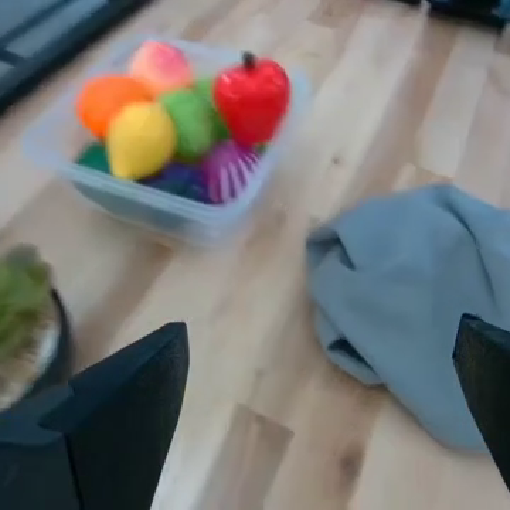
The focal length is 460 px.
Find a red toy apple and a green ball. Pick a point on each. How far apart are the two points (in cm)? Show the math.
Red toy apple: pixel (251, 91), depth ≈ 31.1 cm
Green ball: pixel (189, 111), depth ≈ 33.1 cm
Difference in the image plane ≈ 4.7 cm
Depth difference = 33.1 - 31.1 = 2.0 cm
Straight-line distance = sqrt(difference in the image plane^2 + depth difference^2) = sqrt(4.7^2 + 2.0^2) = 5.1 cm
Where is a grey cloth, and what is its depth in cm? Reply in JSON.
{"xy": [424, 257], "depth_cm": 29.4}
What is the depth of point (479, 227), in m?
0.302
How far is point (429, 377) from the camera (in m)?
0.272
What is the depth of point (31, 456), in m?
0.051
